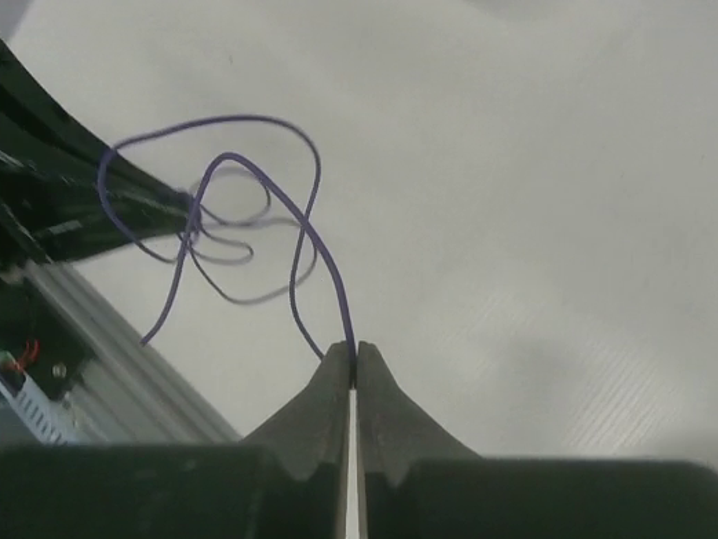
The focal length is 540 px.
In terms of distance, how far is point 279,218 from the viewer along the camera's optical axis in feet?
1.614

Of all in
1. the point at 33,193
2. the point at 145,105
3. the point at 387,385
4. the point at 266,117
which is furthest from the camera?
the point at 145,105

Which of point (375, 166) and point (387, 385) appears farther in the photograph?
point (375, 166)

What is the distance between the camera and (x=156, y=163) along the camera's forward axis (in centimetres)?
54.8

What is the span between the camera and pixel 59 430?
54.6 cm

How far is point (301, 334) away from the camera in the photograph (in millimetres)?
470

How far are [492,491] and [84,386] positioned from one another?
1.967 ft

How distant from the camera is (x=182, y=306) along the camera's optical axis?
20.27 inches

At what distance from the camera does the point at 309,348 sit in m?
0.465

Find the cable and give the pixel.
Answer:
(274, 182)

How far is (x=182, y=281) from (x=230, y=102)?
0.588 feet

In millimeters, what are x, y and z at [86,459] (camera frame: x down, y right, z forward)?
(12, -17, 33)

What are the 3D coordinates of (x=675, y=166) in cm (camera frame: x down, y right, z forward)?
(-7.4, 22.8, 39.0)

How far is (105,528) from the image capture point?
0.097 feet

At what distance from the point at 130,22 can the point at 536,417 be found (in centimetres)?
56.3

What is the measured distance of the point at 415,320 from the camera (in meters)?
0.437

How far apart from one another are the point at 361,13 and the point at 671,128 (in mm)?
276

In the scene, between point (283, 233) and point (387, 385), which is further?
point (283, 233)
